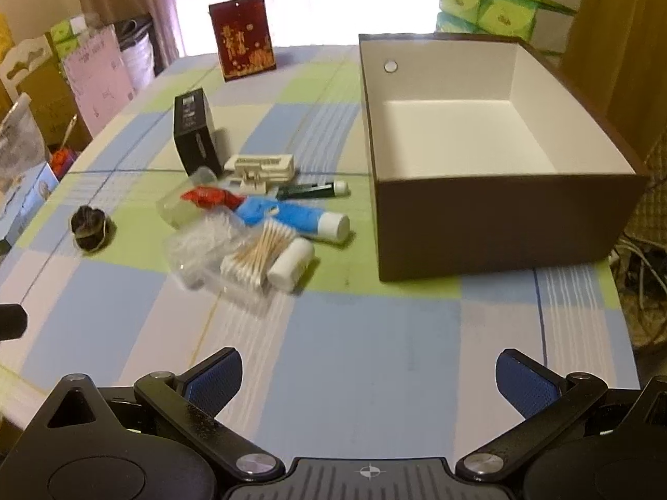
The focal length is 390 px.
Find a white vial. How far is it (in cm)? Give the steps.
Location: (291, 258)
Endpoints: (275, 289), (307, 240)
Size in the image = √((307 - 275)² + (289 - 240)²) = 59 px
True size ≈ 5.4 cm
Depth = focal length × true size / size in the image = 390 × 5.4 / 59 = 35.7 cm
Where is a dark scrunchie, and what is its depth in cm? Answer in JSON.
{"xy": [89, 228], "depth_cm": 37.7}
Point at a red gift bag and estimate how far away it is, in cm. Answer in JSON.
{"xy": [242, 36], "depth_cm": 58.8}
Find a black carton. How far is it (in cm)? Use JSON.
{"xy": [195, 131], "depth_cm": 41.2}
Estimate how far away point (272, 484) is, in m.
0.05
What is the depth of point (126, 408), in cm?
7.4
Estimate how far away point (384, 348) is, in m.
0.31
